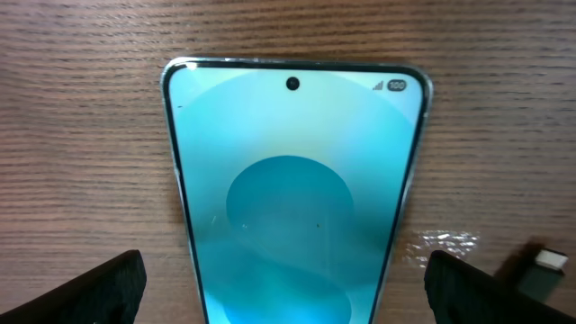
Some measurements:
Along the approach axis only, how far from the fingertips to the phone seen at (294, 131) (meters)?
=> 0.007 m
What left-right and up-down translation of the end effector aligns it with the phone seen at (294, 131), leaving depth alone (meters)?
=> Right: 0.003 m and up: 0.044 m
